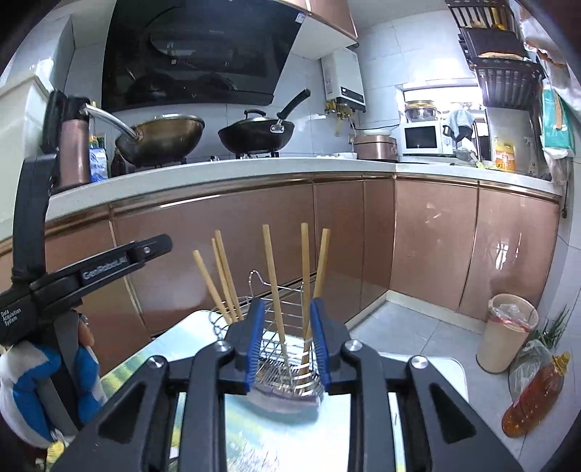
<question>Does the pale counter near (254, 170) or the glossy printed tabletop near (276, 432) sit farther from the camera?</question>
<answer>pale counter</answer>
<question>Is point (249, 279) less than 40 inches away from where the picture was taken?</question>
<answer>yes</answer>
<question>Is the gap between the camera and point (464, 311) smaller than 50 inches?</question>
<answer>yes</answer>
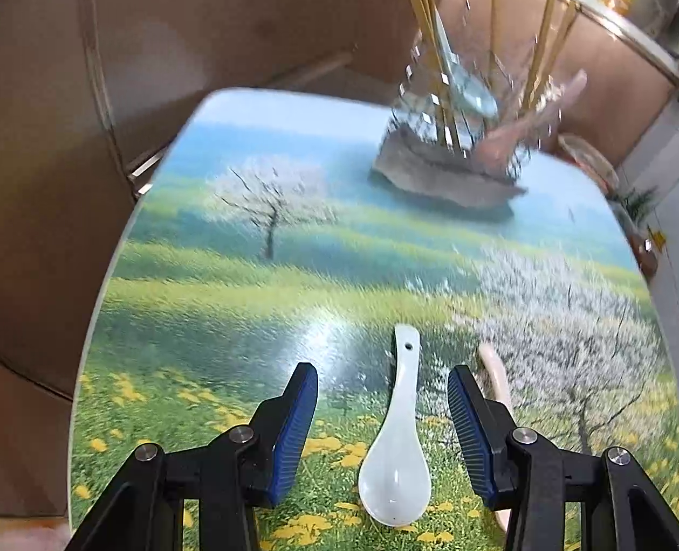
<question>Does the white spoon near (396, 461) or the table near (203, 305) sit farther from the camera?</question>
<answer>table</answer>
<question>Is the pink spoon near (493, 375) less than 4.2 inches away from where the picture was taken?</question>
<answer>no</answer>
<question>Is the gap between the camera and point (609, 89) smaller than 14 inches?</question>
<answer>no</answer>
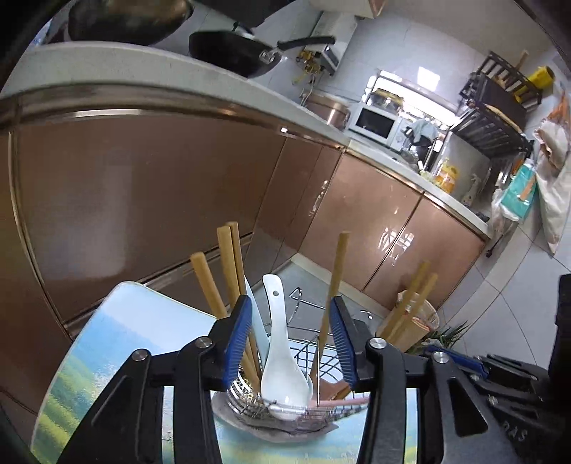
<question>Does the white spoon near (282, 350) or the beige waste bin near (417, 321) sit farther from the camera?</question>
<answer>beige waste bin</answer>
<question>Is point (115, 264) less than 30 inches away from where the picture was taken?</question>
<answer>yes</answer>
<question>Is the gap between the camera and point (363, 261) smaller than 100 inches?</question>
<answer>yes</answer>
